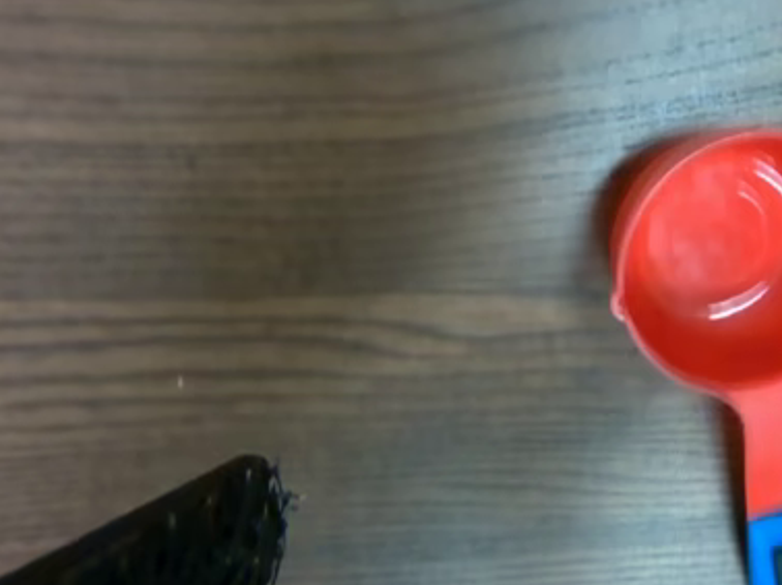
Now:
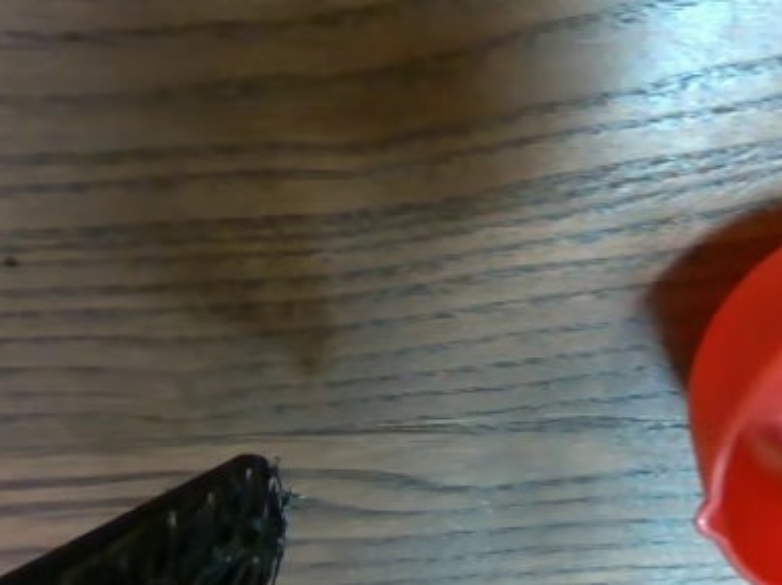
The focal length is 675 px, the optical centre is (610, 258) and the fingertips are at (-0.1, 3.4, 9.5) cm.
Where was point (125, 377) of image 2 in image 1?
[248, 247]
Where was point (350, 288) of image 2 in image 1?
[397, 189]
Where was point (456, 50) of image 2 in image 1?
[473, 42]
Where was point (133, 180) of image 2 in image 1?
[271, 114]
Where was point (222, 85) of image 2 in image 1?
[332, 58]
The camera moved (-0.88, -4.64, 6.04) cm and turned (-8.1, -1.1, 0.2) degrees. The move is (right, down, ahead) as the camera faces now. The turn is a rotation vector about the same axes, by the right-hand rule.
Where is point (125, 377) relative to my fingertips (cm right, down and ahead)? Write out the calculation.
Same point in image 1: (248, 247)
Lens distortion: small
With the camera's turn undone = (248, 247) rotated by (8.1, 1.1, -0.2) degrees = (260, 153)
Disparity in y = 153 - 377 = -224 px
Pixels from centre = 153 - 258 = -105 px
Depth = (focal length · move down - pixels from centre · move ahead) / disparity = (675 · (-4.64) - (-105) · 6.04) / (-224) = (-3132 - (-634.2)) / (-224) = -2497.8 / (-224) = 11.2 cm
Right of the camera ≈ -8.2 cm
Down from the camera ≈ 2.0 cm
Offset = (right, down, depth) - fingertips = (-8.2, 2.0, 11.2) - (-0.1, 3.4, 9.5) = (-8.1, -1.4, 1.7) cm
Between the fingers? no
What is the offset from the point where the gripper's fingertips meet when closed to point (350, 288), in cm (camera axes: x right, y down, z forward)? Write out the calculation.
Same point in image 1: (397, 189)
Lens distortion: small
With the camera's turn undone = (397, 189) rotated by (8.1, 1.1, -0.2) degrees = (406, 92)
Disparity in y = 92 - 288 = -196 px
Pixels from centre = 92 - 258 = -166 px
Depth = (focal length · move down - pixels from centre · move ahead) / disparity = (675 · (-4.64) - (-166) · 6.04) / (-196) = (-3132 - (-1002.64)) / (-196) = -2129.36 / (-196) = 10.9 cm
Right of the camera = (x - centre x) · depth / focal length = (350 - 610) · 10.9 / 675 = -4.2 cm
Down from the camera = (y - centre y) · depth / focal length = (288 - 258) · 10.9 / 675 = 0.5 cm
Offset = (right, down, depth) - fingertips = (-4.2, 0.5, 10.9) - (-0.1, 3.4, 9.5) = (-4.1, -2.9, 1.4) cm
Between the fingers? no
